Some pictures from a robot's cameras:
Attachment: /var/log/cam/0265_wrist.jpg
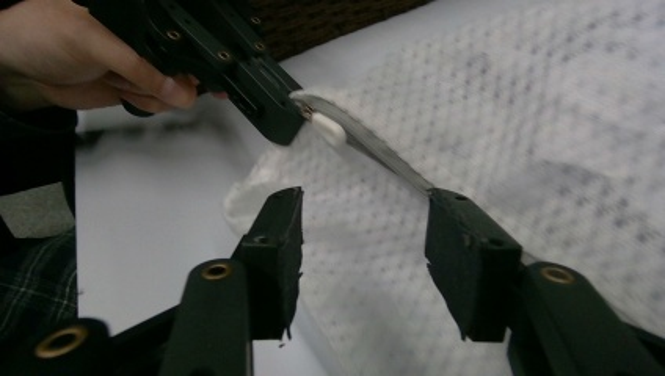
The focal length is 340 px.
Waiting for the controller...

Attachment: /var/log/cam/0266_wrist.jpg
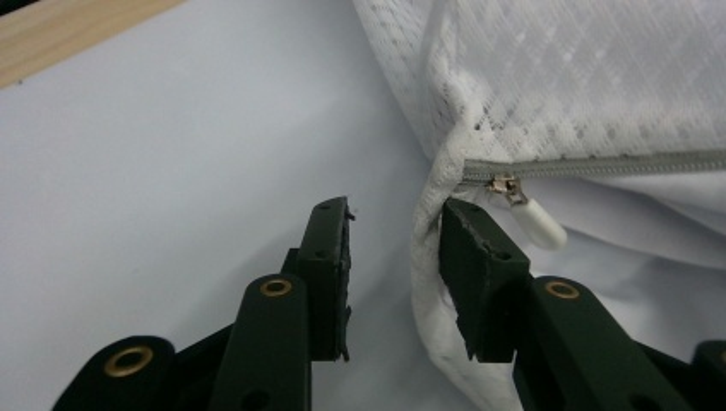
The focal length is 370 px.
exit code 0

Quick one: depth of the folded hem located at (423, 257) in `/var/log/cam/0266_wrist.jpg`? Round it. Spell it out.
Ten centimetres
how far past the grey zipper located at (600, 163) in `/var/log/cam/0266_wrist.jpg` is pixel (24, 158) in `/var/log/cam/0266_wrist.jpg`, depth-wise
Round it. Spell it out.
Six centimetres
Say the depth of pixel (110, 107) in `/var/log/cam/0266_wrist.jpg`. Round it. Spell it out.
Seventeen centimetres
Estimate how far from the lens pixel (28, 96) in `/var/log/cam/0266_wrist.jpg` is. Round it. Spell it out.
Eighteen centimetres
